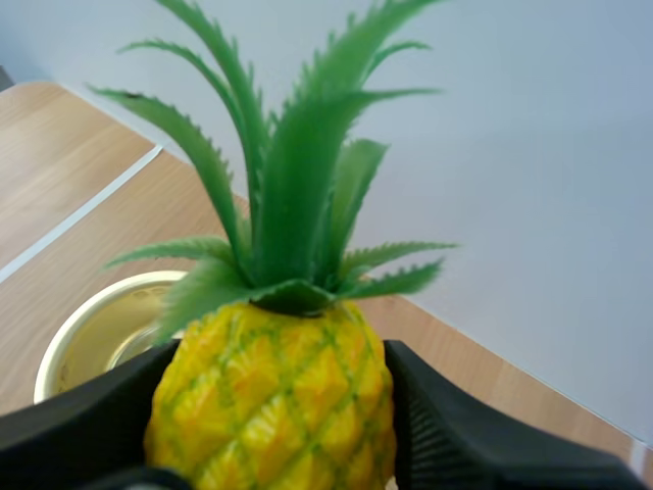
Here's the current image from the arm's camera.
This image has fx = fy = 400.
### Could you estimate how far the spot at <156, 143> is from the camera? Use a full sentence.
The distance from the camera to the spot at <156, 143> is 0.498 metres.

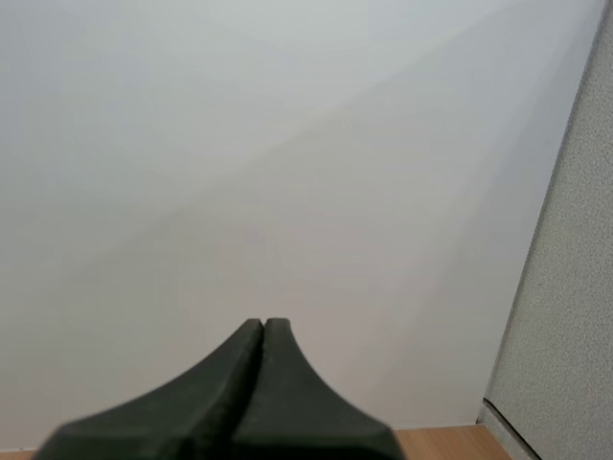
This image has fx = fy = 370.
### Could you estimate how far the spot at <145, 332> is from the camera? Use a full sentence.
The distance from the camera to the spot at <145, 332> is 0.414 metres.

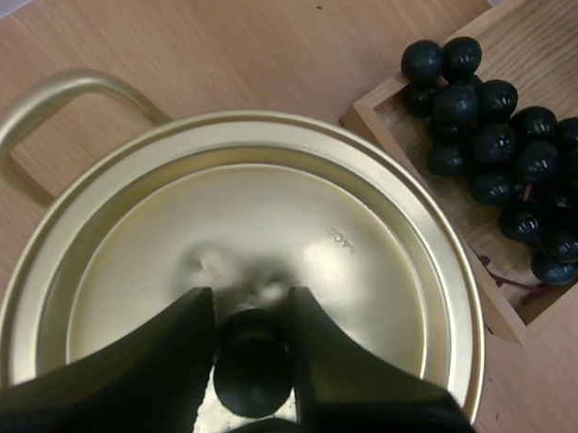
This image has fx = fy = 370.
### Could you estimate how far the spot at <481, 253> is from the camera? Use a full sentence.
The distance from the camera to the spot at <481, 253> is 0.211 metres.

